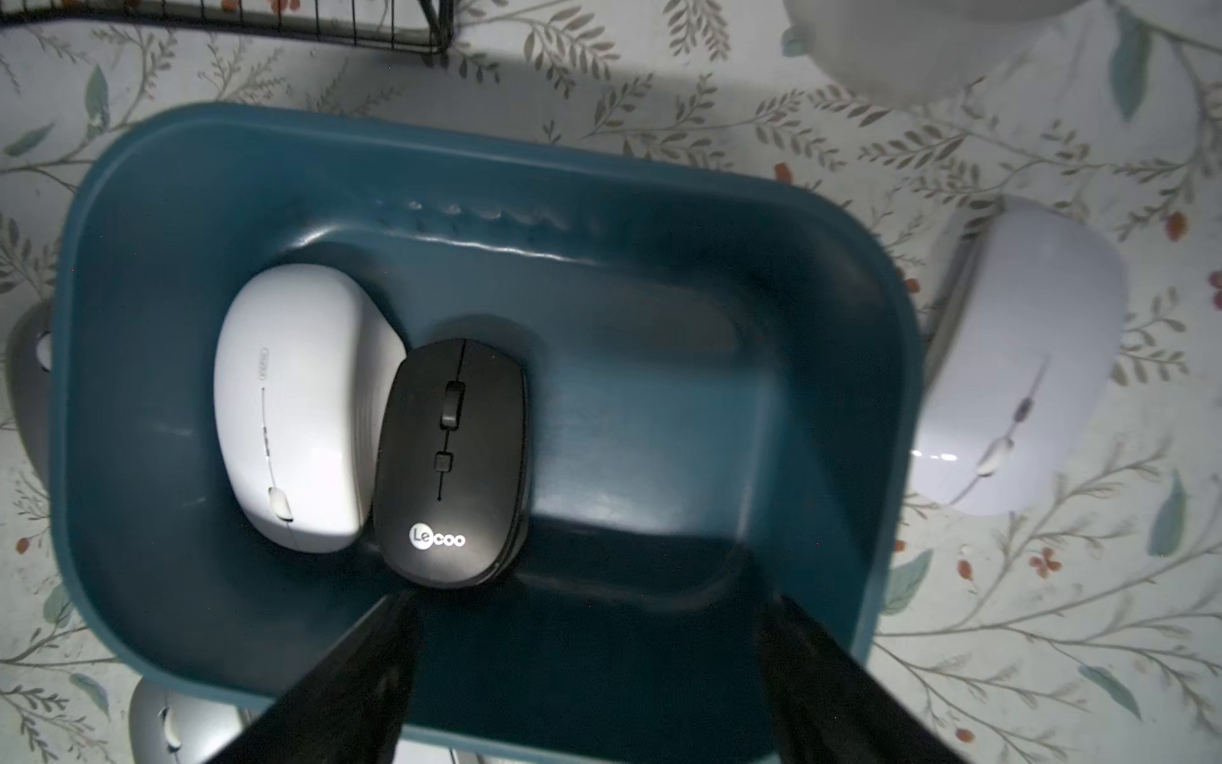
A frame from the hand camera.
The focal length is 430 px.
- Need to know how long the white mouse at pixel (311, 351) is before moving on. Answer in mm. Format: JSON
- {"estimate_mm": 104}
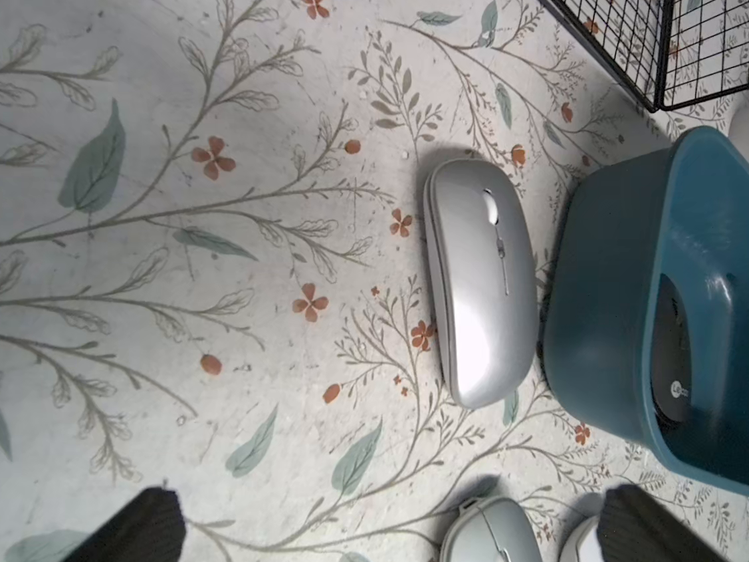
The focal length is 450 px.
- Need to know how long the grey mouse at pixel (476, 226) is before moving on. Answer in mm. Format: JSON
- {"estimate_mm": 107}
